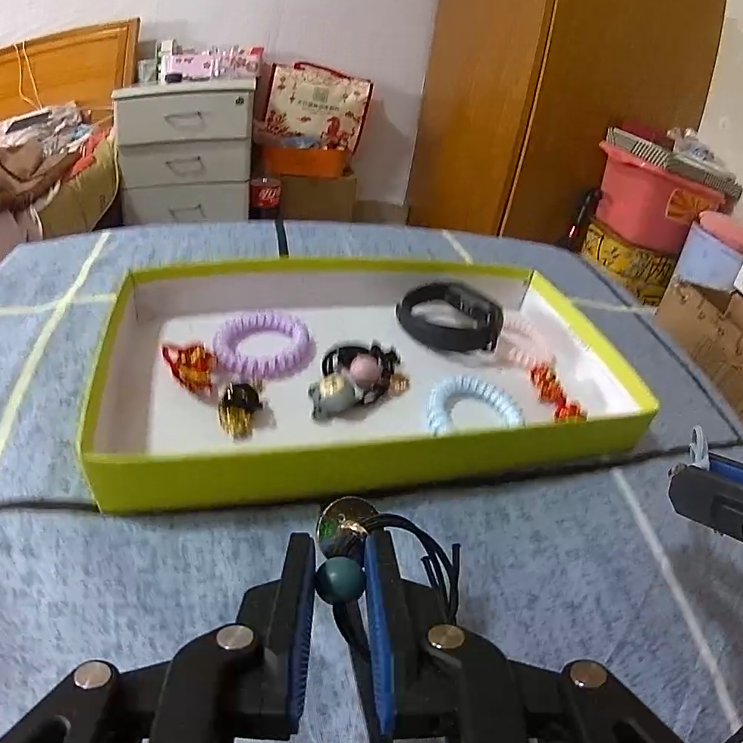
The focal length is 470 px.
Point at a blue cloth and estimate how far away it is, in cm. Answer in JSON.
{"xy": [578, 562], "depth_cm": 17.5}
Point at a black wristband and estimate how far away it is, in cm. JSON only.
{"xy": [477, 337], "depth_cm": 24.9}
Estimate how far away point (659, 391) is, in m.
0.274
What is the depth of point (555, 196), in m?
0.947
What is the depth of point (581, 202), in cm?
93.9
